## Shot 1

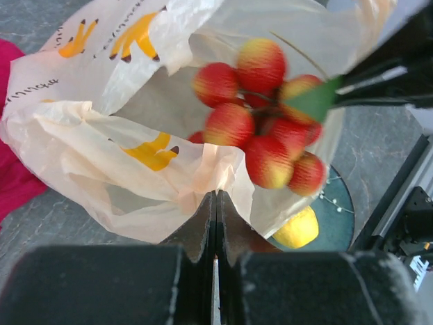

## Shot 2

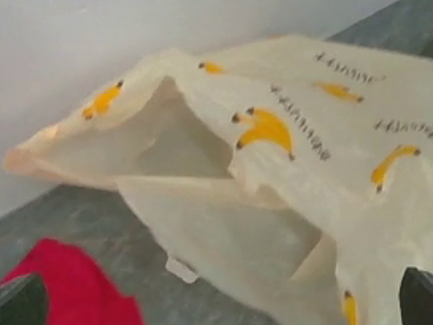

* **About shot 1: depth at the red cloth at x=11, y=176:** 0.333 m
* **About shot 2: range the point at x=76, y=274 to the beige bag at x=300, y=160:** 0.243 m
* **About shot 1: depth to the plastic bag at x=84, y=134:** 0.195 m
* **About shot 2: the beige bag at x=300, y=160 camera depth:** 0.520 m
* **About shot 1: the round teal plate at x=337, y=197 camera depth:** 0.496 m
